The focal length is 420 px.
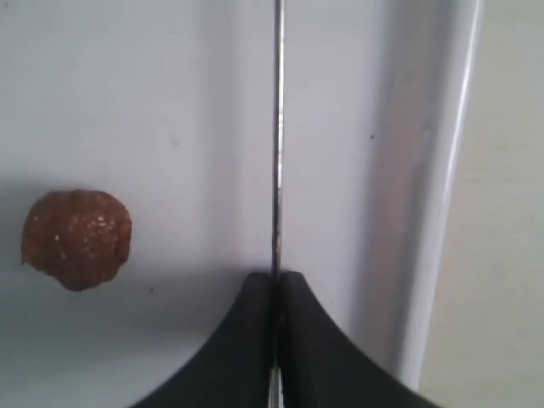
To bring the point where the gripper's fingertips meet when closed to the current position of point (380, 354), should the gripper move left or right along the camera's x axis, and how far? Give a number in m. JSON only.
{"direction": "right", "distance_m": 0.031}

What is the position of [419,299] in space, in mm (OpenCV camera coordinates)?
(41, 31, 116)

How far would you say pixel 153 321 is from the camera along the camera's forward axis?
0.124m

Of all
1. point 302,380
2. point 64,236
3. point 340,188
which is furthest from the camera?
point 340,188

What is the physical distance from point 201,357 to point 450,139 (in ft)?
0.258

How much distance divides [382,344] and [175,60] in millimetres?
99

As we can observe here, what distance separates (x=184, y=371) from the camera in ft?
0.235

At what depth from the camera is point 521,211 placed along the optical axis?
0.118m

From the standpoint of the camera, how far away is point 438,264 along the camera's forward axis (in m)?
0.119

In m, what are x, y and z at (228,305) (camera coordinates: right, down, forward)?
(-0.012, 0.035, 0.123)

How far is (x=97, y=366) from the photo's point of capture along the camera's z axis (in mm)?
127

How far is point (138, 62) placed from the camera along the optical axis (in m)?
0.105

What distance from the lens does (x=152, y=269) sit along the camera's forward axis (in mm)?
120

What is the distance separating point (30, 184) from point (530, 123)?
0.134 meters

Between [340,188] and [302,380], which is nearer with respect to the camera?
[302,380]

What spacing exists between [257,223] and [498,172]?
67 mm

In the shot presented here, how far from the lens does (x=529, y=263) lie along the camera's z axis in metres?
0.122

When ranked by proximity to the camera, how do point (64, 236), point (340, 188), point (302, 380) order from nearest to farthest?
point (302, 380)
point (64, 236)
point (340, 188)

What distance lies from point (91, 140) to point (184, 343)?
0.212 feet

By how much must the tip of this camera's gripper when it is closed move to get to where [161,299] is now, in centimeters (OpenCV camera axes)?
(-3.3, -0.1, 0.2)

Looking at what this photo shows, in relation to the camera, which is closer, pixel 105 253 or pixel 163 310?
pixel 105 253

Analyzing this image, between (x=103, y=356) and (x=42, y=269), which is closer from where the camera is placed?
(x=42, y=269)

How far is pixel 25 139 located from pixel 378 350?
115 mm

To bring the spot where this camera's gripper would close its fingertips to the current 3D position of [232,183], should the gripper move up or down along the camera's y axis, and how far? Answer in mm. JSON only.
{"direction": "up", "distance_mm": 35}

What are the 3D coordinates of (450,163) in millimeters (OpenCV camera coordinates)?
(47, -6, 110)

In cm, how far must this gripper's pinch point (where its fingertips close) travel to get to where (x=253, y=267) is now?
1.3

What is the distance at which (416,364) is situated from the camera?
4.92 inches
